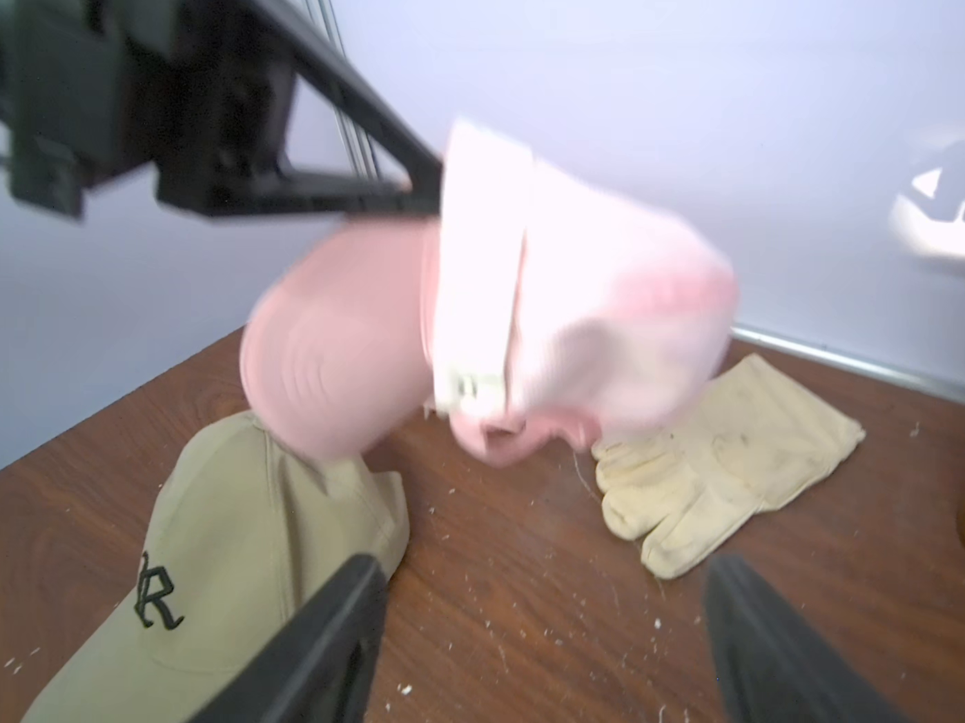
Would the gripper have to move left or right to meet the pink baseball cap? right
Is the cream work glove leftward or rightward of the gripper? right
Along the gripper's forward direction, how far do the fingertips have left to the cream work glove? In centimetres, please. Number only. 25.6
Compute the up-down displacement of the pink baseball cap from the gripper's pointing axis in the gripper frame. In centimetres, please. up: 1.8
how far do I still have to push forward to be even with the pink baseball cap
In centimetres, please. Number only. 8.6
